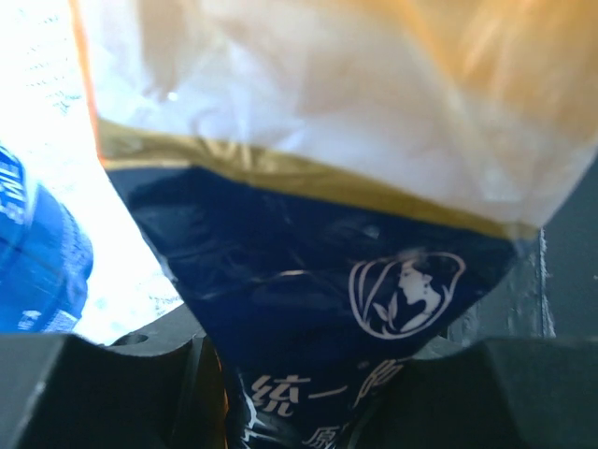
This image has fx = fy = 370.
* **camera-to-spot at pixel [189, 426] distance (millimeters):** 67
* **camera-to-spot at pixel [431, 137] distance (millimeters):** 43
* **range offset the spot at pixel [266, 427] behind the spot at pixel [235, 276] (millimeters):** 26
* **the spot at pixel [235, 276] to the spot at pixel [568, 50] straight line (millimeters):** 47
* **the spot at pixel [264, 183] z-depth (millimeters):** 44
